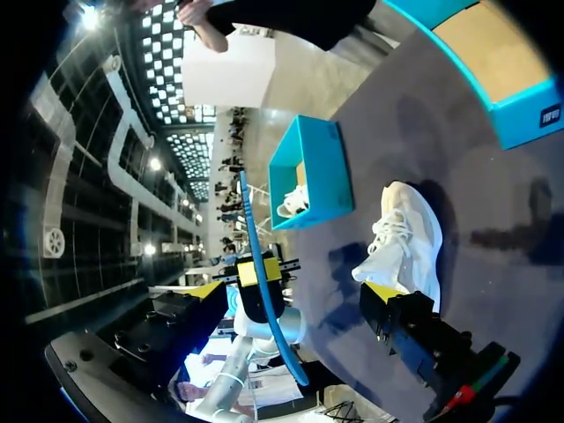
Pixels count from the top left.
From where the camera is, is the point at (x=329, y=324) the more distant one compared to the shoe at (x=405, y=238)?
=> yep
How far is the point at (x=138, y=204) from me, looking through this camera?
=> 459.7 cm
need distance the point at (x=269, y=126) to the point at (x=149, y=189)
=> 491.5 cm
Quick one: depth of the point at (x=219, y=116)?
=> 591.0 cm
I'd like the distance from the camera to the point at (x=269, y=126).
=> 438.9 cm
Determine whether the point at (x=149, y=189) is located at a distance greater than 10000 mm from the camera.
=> nope
